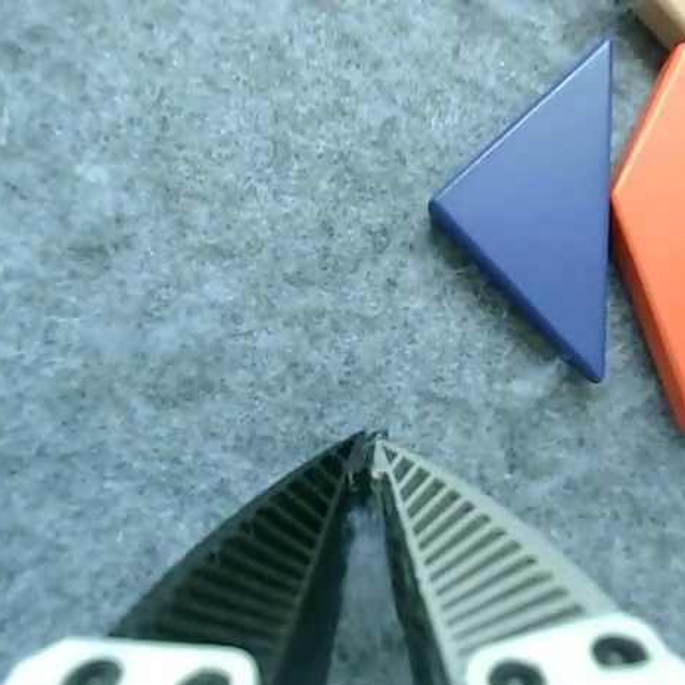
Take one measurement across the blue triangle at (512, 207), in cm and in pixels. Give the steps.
True span ≈ 3.4 cm
Edge pixels: (429, 205), (609, 210)
Span in the image = sqrt((609 - 429)^2 + (210 - 205)^2) = 180 px
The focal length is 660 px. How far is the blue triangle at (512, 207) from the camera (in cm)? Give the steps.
Distance = focal length * true span / span in the image = 660 * 3.4 / 180 = 12.5 cm
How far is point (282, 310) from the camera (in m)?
0.132
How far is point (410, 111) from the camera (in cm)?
13.3
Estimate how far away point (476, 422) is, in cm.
13.2
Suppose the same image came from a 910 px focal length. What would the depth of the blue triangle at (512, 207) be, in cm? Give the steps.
Distance = focal length * true span / span in the image = 910 * 3.4 / 180 = 17.2 cm
